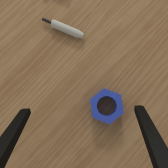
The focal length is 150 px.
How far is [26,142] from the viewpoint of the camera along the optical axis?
177 millimetres

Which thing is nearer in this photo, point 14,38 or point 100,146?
point 100,146

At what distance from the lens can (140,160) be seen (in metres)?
0.162

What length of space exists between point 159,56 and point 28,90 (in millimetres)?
157

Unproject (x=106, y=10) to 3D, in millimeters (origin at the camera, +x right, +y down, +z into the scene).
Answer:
(27, -90, 187)

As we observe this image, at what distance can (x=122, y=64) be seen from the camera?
17.7 cm

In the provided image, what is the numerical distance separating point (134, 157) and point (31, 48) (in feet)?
0.563

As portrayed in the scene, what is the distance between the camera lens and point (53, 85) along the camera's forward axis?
0.182 meters

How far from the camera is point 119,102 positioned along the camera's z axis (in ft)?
0.509

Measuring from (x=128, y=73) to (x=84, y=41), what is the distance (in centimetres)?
6.5

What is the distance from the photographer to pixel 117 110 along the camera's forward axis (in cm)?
15.5

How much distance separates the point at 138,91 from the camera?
171 mm

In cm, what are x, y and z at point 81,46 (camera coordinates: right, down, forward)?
(-0.3, -4.4, 18.4)

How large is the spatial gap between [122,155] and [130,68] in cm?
9.7

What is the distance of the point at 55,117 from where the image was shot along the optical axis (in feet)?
0.582
